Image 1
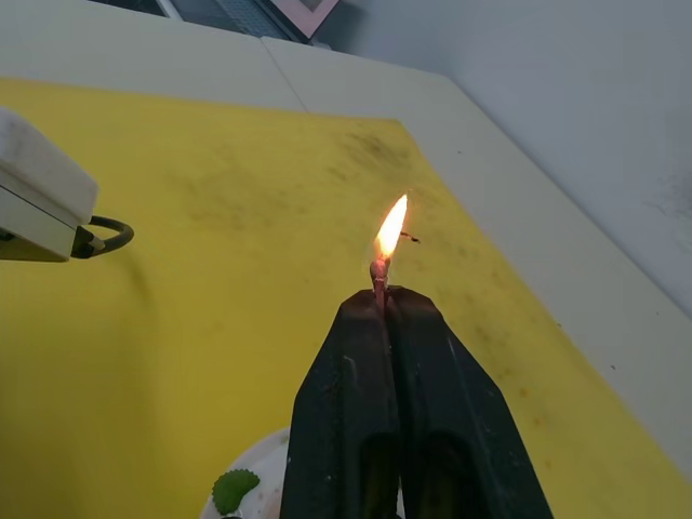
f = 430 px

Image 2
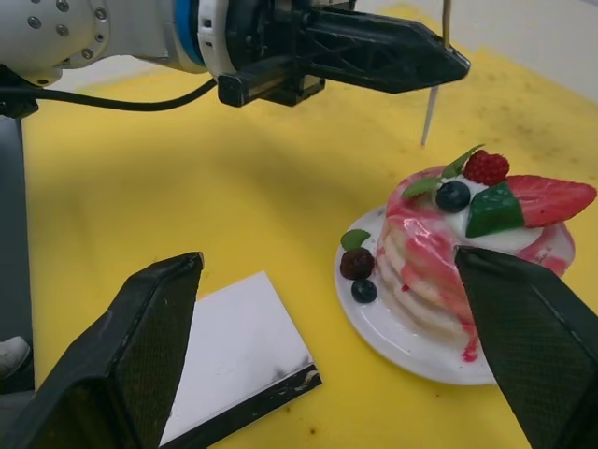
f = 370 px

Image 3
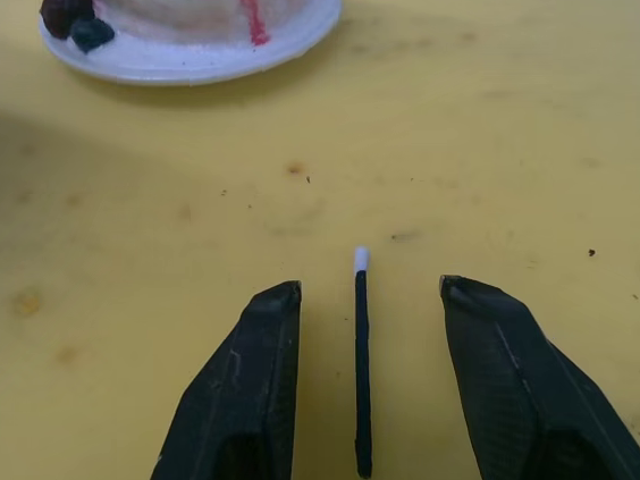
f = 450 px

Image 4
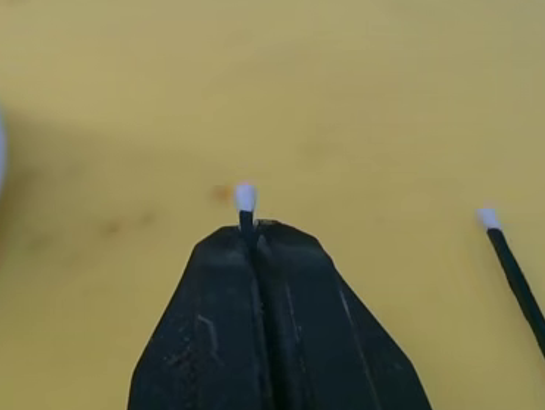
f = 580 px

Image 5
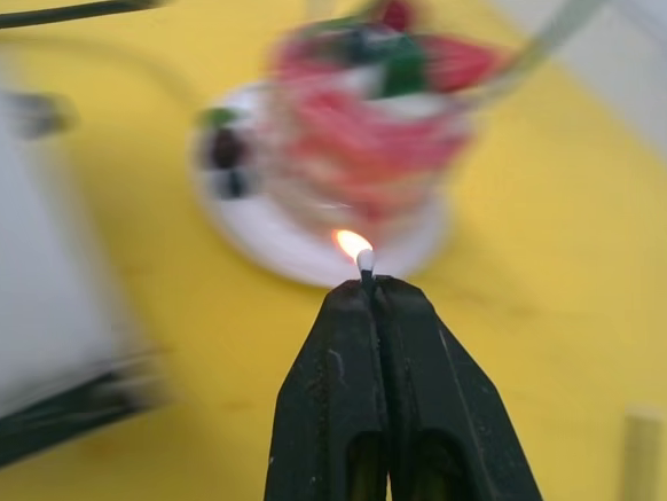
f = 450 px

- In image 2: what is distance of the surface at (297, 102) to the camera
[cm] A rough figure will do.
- 19 cm
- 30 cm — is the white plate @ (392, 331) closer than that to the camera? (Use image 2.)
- Yes
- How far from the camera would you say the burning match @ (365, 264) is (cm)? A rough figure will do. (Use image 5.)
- 11 cm
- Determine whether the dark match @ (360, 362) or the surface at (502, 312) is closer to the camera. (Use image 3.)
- The surface at (502, 312)
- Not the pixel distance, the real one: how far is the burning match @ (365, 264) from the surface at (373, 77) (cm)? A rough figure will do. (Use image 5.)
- 8 cm
